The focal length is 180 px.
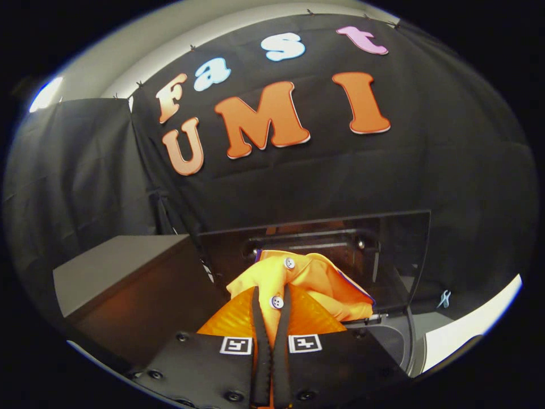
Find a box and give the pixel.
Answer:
(118,273)

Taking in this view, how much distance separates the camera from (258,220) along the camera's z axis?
33.93 inches

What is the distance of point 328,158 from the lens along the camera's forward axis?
654 mm

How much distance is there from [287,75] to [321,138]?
363 millimetres

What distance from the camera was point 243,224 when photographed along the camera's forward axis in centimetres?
92.3

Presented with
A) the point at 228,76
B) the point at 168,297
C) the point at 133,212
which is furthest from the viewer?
the point at 133,212

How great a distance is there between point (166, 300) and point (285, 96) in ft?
2.73

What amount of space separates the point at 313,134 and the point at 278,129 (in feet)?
0.47

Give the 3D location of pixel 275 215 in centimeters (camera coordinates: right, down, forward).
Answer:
(1.4, 5.6, 81.5)

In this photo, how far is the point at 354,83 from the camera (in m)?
0.50

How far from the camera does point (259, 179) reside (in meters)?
0.78

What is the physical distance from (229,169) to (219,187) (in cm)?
12.0

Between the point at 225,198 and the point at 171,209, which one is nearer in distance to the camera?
the point at 225,198

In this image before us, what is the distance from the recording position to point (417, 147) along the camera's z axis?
1.640ft

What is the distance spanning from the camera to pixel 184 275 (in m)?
0.31

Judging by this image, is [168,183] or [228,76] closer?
[228,76]

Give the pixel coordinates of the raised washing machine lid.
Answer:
[396,250]

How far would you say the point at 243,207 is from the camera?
2.837 ft

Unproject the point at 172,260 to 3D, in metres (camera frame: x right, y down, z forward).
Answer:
(-0.191, 0.122, 0.298)
